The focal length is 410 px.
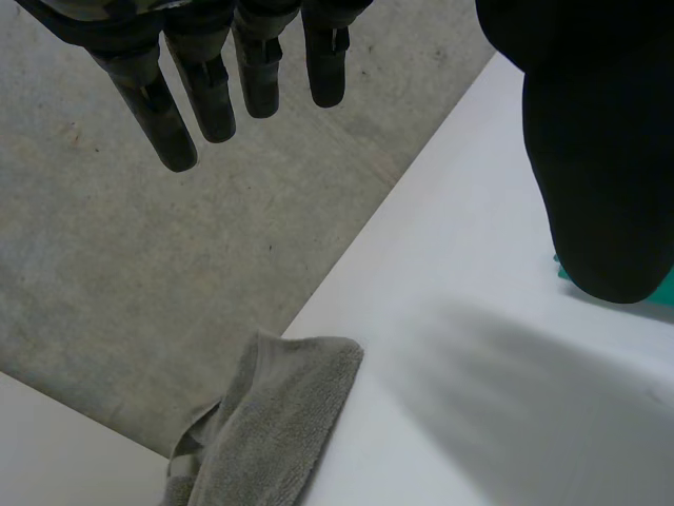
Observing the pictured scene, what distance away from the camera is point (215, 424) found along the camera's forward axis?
45.7cm

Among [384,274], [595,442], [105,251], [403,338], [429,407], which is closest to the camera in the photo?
[595,442]

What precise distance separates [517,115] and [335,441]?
39.2 cm

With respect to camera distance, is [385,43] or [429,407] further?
[385,43]

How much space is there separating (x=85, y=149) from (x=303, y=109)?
313mm

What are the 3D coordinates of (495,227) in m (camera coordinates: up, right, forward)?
(0.025, 0.136, 0.356)

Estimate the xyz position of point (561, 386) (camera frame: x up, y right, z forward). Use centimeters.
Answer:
(-6.8, 11.7, 21.4)

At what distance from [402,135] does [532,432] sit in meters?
0.555

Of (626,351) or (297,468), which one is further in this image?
(297,468)

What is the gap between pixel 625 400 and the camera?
0.609ft

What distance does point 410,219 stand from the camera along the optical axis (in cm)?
52.7

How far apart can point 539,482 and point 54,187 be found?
2.101ft

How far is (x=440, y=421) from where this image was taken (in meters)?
0.265

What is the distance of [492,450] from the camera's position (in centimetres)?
22.2

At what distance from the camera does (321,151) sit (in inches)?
25.64

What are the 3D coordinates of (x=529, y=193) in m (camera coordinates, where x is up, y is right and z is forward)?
(0.053, 0.161, 0.347)

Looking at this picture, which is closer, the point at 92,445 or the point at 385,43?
the point at 92,445

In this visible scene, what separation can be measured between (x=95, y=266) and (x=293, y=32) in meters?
0.450

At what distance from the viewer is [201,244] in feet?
2.039

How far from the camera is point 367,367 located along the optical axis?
37.7 cm

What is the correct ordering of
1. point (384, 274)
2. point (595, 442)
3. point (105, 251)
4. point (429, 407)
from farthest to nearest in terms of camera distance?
point (105, 251) > point (384, 274) > point (429, 407) > point (595, 442)

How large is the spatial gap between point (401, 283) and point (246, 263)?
0.977ft

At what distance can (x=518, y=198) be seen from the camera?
0.354 meters
